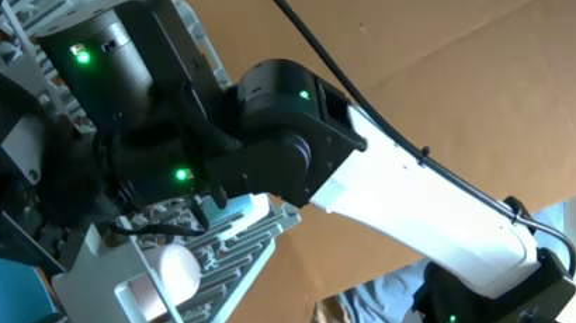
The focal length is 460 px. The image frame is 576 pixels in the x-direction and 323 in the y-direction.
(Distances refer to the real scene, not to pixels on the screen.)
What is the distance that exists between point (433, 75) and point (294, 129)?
2.534 ft

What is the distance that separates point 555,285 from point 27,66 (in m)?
0.474

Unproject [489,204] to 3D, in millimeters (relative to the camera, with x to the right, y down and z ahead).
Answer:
(151, 32, 338)

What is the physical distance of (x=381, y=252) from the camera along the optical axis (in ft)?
3.425

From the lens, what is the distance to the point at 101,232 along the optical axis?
431 mm

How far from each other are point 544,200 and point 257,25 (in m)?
0.718

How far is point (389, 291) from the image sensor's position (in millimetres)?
1420

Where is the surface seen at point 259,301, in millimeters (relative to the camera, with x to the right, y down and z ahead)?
(-51, 247, 802)

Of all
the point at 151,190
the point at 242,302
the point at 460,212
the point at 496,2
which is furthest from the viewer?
the point at 496,2

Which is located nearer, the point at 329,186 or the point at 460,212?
the point at 329,186

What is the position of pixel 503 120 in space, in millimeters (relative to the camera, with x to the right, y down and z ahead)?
(449, -86, 942)

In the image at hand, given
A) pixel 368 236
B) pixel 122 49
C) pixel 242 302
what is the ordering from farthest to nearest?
pixel 368 236 > pixel 242 302 > pixel 122 49

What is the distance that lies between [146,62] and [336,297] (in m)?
1.213

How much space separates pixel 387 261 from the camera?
104.6 cm

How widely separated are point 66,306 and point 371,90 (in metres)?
0.734

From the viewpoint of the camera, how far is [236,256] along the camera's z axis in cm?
73.2

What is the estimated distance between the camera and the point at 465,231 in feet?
1.079

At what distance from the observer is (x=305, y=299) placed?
3.285ft

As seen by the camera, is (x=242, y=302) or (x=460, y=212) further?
(x=242, y=302)

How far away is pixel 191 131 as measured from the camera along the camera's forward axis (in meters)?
0.261

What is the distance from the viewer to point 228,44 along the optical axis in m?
1.022

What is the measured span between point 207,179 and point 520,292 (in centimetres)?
26.1

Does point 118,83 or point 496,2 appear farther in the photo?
point 496,2
